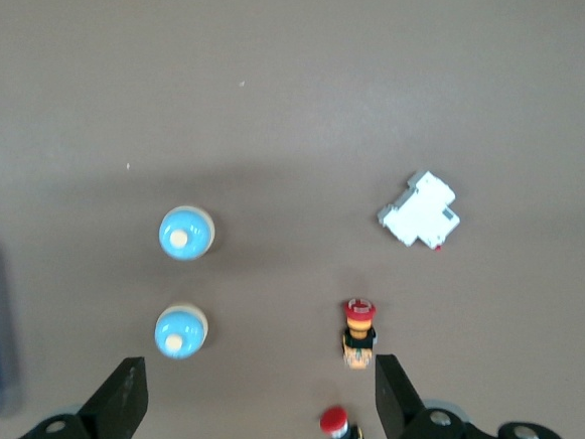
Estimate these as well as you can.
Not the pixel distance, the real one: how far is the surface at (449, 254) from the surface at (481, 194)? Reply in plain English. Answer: The straight-line distance between the surface at (449, 254) and the surface at (481, 194) is 8.0 cm.
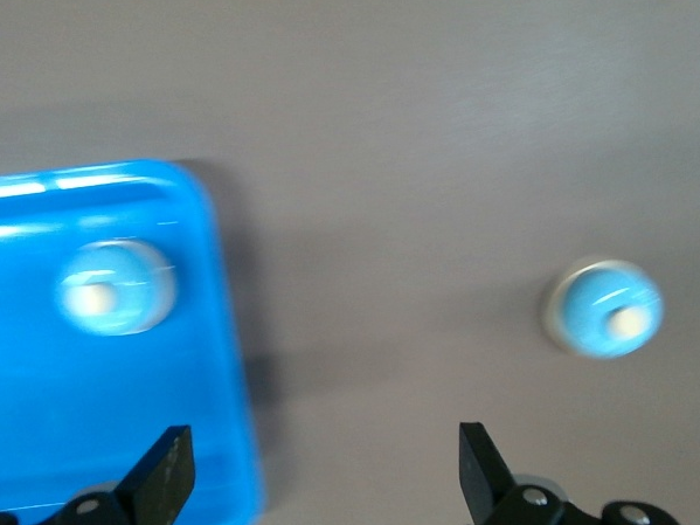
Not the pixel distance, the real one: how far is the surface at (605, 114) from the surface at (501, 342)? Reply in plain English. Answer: The straight-line distance between the surface at (605, 114) and the surface at (501, 342) is 16.4 cm.
